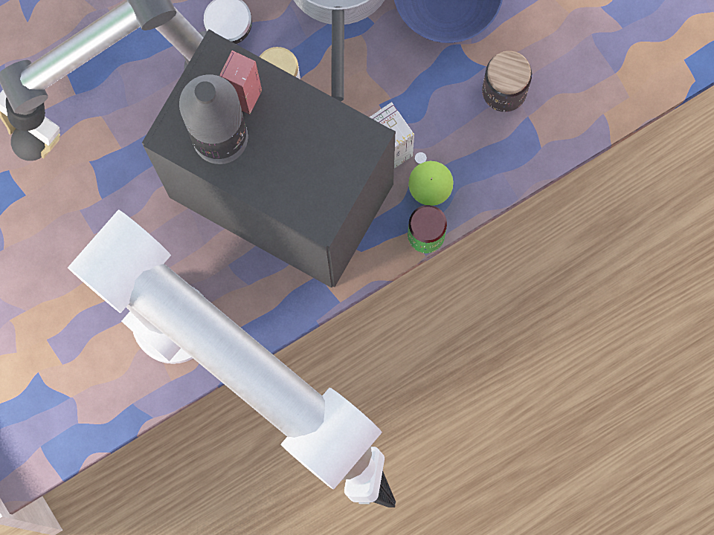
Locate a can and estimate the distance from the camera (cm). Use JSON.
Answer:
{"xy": [427, 229], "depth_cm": 375.9}

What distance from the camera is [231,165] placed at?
11.303ft

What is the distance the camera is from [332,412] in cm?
337.8

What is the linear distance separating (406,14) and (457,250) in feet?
2.43

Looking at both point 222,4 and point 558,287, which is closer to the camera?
point 222,4

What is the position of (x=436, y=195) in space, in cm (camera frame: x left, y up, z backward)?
(-13.8, 12.7, -382.7)

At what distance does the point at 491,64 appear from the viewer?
148.83 inches

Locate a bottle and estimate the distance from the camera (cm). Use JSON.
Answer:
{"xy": [213, 119], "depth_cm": 319.3}

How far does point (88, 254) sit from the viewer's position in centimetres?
331.4

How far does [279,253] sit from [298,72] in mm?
321

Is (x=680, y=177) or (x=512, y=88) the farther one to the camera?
(x=680, y=177)

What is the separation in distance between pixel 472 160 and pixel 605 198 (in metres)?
0.69

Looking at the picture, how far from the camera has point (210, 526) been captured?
4424mm

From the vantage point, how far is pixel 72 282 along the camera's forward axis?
152.51 inches

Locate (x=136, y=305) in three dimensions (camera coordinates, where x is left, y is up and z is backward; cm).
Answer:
(33.6, -5.8, -333.9)

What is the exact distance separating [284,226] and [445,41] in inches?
23.44

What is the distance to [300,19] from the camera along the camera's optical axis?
12.935 feet

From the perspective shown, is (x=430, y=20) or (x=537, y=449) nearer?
(x=430, y=20)

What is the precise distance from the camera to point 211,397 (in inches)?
175.71
